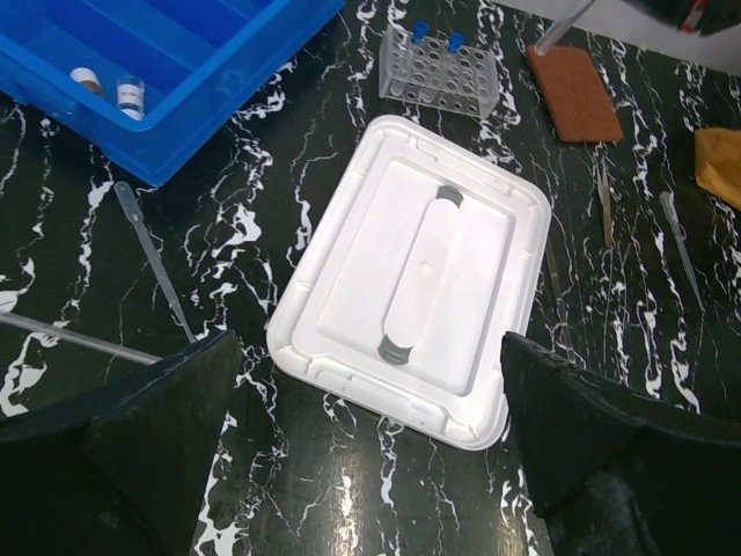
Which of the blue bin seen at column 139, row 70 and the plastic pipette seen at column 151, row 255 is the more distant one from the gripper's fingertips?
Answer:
the blue bin
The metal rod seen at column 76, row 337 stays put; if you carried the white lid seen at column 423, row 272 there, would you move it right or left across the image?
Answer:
left
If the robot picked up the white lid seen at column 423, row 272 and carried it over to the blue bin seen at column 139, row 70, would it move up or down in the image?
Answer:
up
